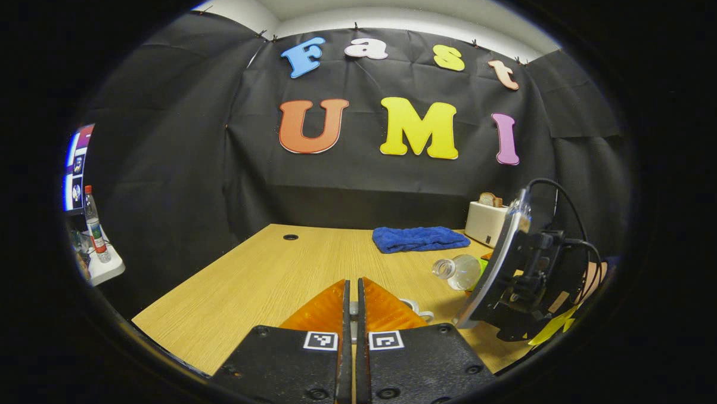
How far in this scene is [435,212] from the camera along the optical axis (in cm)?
72.1

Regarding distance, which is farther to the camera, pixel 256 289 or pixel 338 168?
pixel 338 168

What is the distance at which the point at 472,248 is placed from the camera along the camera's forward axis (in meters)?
0.53

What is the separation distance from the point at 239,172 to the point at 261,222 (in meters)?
0.28

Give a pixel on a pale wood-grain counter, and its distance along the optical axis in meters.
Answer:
[257, 275], 0.330 meters

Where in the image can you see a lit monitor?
(73, 168)

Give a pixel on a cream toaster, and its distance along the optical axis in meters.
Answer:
(484,221), 0.553 meters

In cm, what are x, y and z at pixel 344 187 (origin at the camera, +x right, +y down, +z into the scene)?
(-5.1, -6.4, 71.1)

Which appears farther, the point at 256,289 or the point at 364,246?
the point at 364,246

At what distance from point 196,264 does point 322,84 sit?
1046 mm

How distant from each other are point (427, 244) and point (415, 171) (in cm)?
32.7

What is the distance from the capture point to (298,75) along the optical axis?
27.27 inches

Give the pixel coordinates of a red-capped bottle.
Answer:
(93, 224)

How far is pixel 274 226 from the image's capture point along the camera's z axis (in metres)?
0.69

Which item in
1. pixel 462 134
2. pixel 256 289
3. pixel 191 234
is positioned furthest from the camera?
pixel 462 134

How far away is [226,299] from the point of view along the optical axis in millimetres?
227

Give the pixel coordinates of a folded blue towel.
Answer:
[419,238]

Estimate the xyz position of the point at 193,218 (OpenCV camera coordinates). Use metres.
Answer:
(-0.655, 0.073, 0.543)

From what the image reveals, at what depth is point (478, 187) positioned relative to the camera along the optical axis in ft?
2.29

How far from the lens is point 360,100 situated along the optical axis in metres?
0.70

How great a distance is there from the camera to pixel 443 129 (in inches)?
27.26

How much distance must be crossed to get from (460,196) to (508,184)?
301 millimetres

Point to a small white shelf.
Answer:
[105,268]
